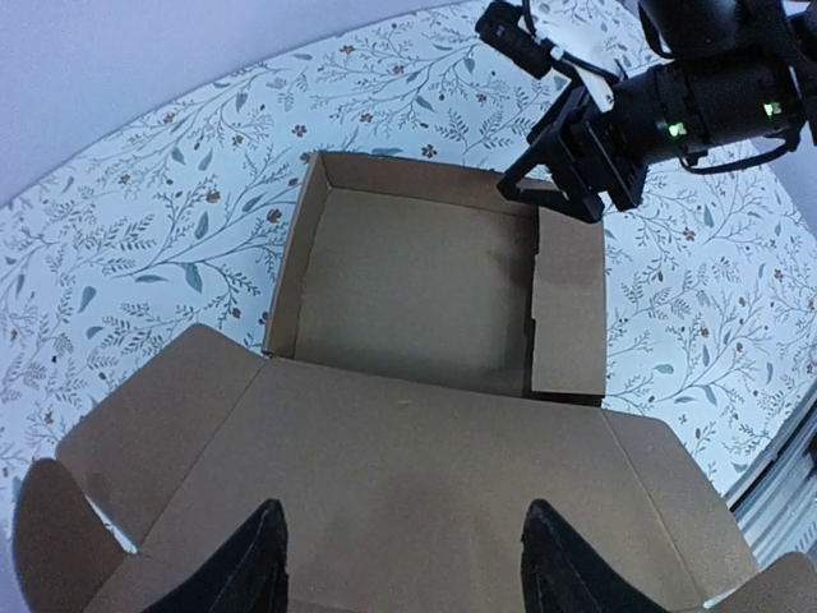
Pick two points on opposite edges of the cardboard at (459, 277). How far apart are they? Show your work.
Real size ≈ 26.2 cm
Endpoints: (288, 249), (604, 301)
Size in the image = √((604 - 288)² + (301 - 249)²) = 320 px
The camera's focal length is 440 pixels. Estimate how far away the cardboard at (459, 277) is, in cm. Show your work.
Depth = focal length · real size / size in the image = 440 · 26.2 / 320 = 36.0 cm
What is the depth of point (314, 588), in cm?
13.2
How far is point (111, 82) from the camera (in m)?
0.381
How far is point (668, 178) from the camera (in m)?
0.450
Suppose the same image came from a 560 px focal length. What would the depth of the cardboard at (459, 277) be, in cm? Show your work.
Depth = focal length · real size / size in the image = 560 · 26.2 / 320 = 45.9 cm
